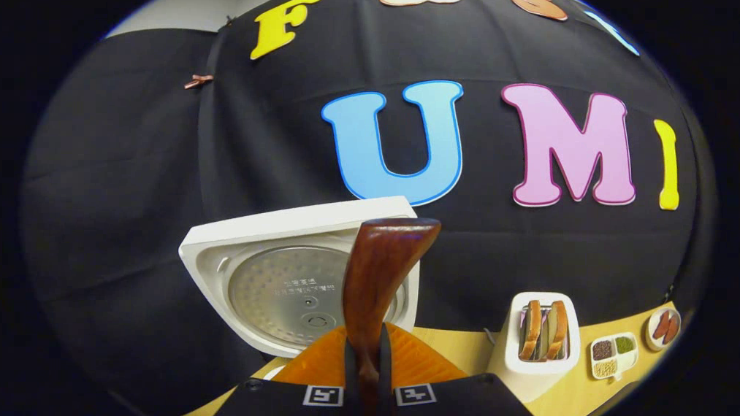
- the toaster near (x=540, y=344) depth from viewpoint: 20.3 cm
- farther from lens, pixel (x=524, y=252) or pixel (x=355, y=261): Pixel (x=524, y=252)
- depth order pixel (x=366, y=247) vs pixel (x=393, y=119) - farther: Pixel (x=393, y=119)
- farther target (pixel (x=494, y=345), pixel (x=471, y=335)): Pixel (x=471, y=335)
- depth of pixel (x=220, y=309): 19.2 cm
